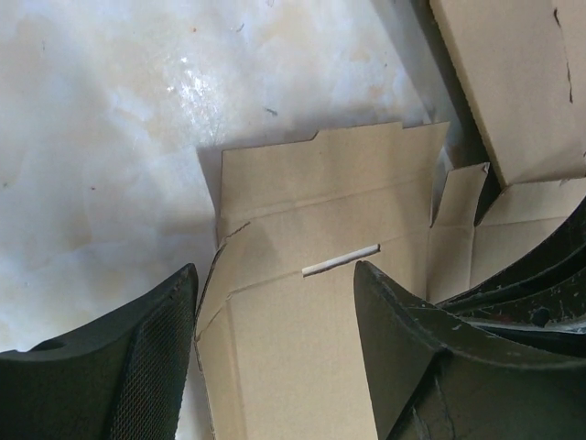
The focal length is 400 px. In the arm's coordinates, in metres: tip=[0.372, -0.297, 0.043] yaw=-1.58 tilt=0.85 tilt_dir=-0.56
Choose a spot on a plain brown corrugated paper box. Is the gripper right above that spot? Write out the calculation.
Plain brown corrugated paper box: at (327, 196)
Where the gripper would land: (247, 255)
Offset right in the picture ≈ 0.041 m
Offset up in the picture ≈ 0.023 m
Picture right, in the arm's axes = (cos(yaw), sin(yaw)) = (cos(-1.58), sin(-1.58)) = (-0.009, -1.000)
Picture up, in the arm's axes = (-sin(yaw), cos(yaw)) = (1.000, -0.009)
Move = offset right · picture right + offset up · picture up = 0.041 · (-0.009, -1.000) + 0.023 · (1.000, -0.009) = (0.023, -0.041) m
Goal = tip + move = (0.372, -0.297) + (0.023, -0.041) = (0.395, -0.338) m
Length of the move = √(0.023² + (-0.041)²) = 0.047 m
Lined up (within 0.02 m)? 0.047 ≥ 0.02, so no
